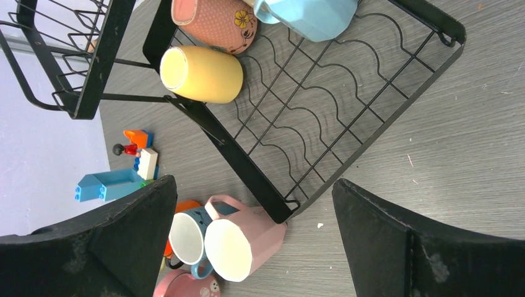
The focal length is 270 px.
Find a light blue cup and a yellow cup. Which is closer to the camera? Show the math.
Light blue cup: pixel (317, 18), depth ≈ 28.3 cm
Yellow cup: pixel (201, 72), depth ≈ 35.7 cm
Depths: 28.3 < 35.7
Closer to the camera: light blue cup
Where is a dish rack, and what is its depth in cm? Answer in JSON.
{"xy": [329, 91], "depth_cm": 34.7}
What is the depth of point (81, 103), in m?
0.256
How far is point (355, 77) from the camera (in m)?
0.327
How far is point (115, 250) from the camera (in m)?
0.086
